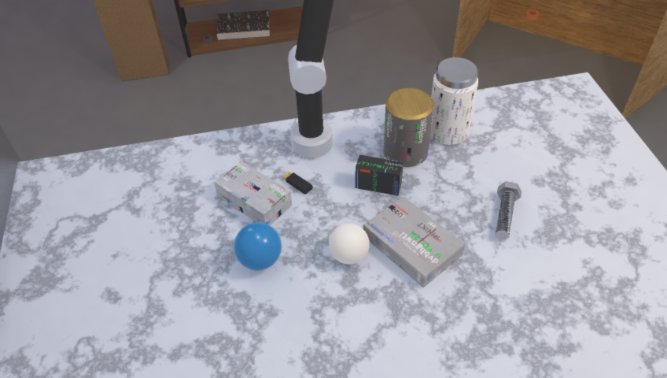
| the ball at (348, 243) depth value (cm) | 82.8 |
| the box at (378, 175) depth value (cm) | 92.8 |
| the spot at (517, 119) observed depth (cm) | 106.3 |
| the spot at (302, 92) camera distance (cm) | 91.1 |
